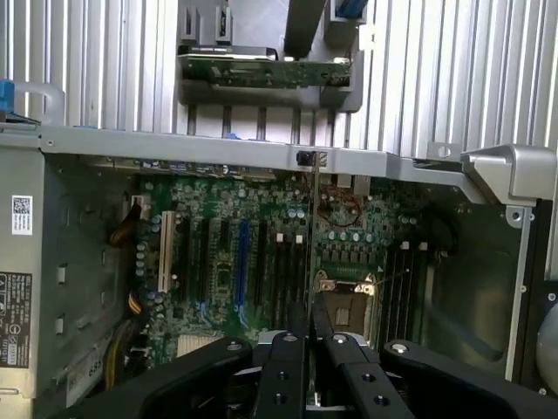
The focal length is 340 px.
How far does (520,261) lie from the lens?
23.6 centimetres

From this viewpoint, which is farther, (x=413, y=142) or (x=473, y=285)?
(x=413, y=142)

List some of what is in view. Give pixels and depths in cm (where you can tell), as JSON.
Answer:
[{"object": "processor socket", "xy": [349, 297], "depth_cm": 38.5}, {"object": "ram", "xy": [312, 245]}, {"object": "green motherboard", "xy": [218, 202], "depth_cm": 37.3}]

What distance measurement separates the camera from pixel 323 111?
393 millimetres

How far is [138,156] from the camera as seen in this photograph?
21.9 centimetres

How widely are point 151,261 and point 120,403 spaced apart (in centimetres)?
31.7

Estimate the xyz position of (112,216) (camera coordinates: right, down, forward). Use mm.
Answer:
(-160, 2, 331)

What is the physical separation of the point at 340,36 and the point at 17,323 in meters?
0.384

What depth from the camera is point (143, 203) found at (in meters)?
0.354

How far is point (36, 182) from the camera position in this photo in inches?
8.69

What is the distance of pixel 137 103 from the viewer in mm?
382

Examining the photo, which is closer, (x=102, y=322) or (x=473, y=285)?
(x=473, y=285)

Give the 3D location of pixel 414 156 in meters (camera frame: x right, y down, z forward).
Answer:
(0.159, -0.066, 0.399)

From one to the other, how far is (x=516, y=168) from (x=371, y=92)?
0.666 feet

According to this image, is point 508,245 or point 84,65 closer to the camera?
point 508,245

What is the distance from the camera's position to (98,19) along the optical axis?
37.5 centimetres

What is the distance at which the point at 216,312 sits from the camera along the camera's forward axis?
380 mm

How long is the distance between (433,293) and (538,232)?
162 mm
